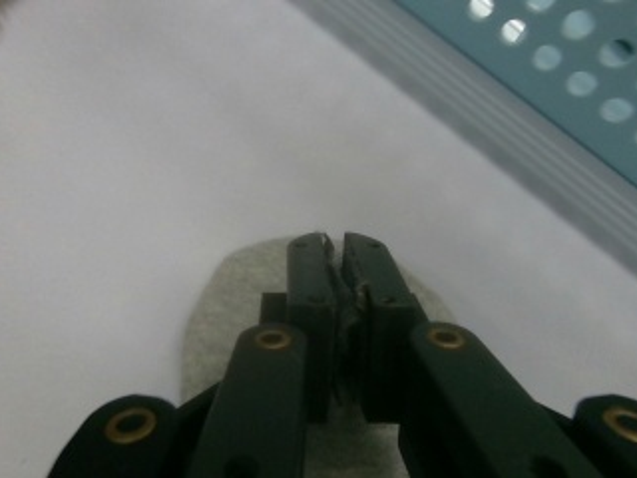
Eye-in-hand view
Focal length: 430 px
The point at (562, 112) has a depth from the camera of 0.17 meters.
Of the grey cloth seen at (213, 303) and the basket wall seen at (588, 110), the one in front from the camera's view is the grey cloth.
The distance between the lens and the point at (112, 110) is 0.15 meters.
The depth at the point at (538, 259) is 0.16 meters.
The photo places the point at (210, 106) at a depth of 0.15 meters.
Between the point at (594, 198) and the point at (10, 162), the nearer to the camera turns out to be the point at (10, 162).
As far as I can tell, the point at (269, 52) is 0.16 meters from the camera.
In the real scene, the point at (10, 162) and the basket wall seen at (588, 110) are separated by 0.20 meters, point to point.
